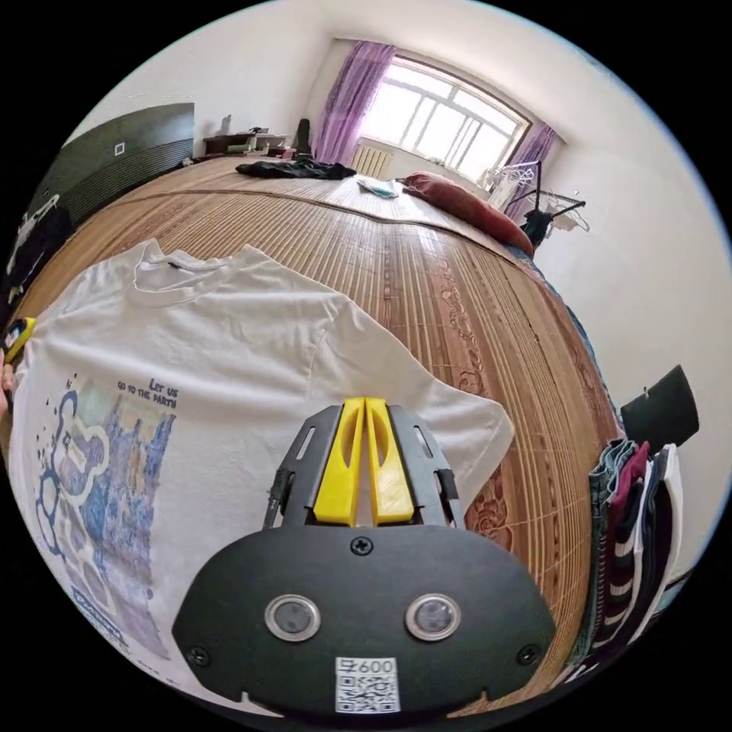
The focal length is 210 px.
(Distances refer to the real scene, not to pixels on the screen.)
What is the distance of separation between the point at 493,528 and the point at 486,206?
1.34m

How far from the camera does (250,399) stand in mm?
184

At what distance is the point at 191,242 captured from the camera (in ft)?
0.90

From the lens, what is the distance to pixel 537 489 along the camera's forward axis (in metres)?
0.18

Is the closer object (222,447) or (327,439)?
(327,439)

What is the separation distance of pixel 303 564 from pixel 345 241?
475 mm

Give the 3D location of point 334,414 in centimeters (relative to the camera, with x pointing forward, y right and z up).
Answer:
(9.8, -1.5, -1.9)

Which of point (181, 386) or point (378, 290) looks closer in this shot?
point (181, 386)

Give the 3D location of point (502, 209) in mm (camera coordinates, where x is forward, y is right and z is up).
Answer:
(2068, 1873, 2265)

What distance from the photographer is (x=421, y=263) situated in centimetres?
39.1

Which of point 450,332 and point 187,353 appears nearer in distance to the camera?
point 187,353

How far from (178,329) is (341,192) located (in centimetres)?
76.4

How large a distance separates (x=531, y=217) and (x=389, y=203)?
2302 millimetres

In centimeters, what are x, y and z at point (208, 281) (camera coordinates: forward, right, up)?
(23.9, -22.2, 13.0)

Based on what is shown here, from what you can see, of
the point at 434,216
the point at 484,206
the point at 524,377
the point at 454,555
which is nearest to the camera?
the point at 454,555

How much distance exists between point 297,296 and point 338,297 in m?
0.06

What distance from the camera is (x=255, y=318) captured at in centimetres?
23.2

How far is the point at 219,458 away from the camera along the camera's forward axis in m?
0.15

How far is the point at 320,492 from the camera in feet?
0.20

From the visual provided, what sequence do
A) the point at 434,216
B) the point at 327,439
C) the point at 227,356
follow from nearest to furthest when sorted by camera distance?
the point at 327,439, the point at 227,356, the point at 434,216

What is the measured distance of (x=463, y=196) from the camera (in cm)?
77.9

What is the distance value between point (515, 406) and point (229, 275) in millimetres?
436

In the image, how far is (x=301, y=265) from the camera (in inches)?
12.09
